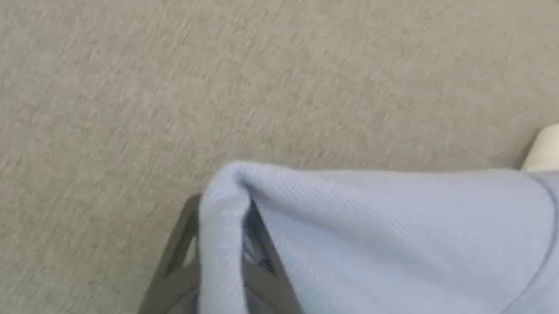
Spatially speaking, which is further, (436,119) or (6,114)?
(436,119)

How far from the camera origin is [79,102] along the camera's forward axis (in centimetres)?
16.3

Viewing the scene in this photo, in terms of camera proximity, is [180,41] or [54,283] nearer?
[54,283]

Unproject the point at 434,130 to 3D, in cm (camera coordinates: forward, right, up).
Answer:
(21.0, 6.7, 1.2)

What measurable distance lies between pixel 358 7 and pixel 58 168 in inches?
6.15

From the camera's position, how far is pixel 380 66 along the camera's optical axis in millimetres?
214

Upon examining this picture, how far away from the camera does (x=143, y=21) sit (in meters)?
0.184

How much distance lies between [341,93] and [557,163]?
103mm

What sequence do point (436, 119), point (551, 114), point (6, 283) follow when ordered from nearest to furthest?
point (6, 283), point (436, 119), point (551, 114)

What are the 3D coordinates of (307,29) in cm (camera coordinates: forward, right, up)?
(20.9, 1.2, 5.8)

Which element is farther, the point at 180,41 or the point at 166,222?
the point at 180,41

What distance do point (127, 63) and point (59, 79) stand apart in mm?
27

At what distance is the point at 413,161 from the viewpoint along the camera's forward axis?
19.9cm

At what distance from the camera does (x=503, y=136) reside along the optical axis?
22.2 cm

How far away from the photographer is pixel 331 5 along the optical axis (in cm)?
22.0

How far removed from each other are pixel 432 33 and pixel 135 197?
165 millimetres

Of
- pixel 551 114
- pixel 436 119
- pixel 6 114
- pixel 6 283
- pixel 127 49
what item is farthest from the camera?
pixel 551 114

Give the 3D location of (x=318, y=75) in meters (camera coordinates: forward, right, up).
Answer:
(0.201, 0.016, 0.036)

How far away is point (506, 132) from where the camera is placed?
8.83 inches

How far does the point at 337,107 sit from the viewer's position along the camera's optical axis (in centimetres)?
19.7

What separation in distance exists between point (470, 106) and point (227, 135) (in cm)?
11.8

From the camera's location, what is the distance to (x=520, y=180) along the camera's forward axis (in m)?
0.199

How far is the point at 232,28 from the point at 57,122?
8.5 centimetres
